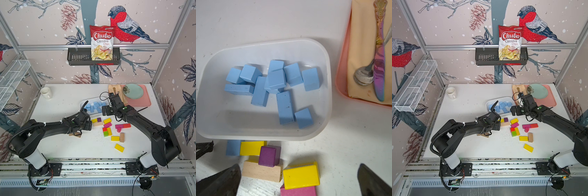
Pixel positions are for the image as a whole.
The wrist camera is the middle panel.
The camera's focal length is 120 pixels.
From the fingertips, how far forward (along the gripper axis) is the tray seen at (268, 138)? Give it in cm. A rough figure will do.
About 7cm, forward only.
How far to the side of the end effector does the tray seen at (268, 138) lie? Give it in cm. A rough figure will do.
It comes to 5cm left.
